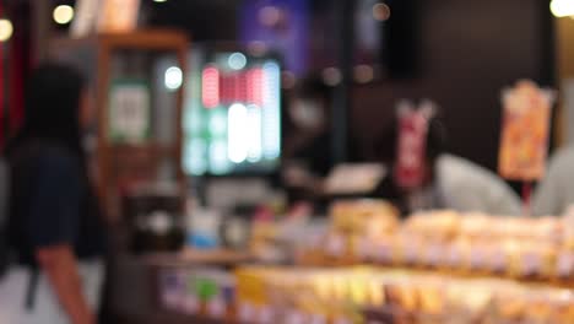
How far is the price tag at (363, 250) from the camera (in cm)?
439.5
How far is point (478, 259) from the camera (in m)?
3.961
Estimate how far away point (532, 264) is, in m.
3.773
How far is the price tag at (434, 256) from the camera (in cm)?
412.1
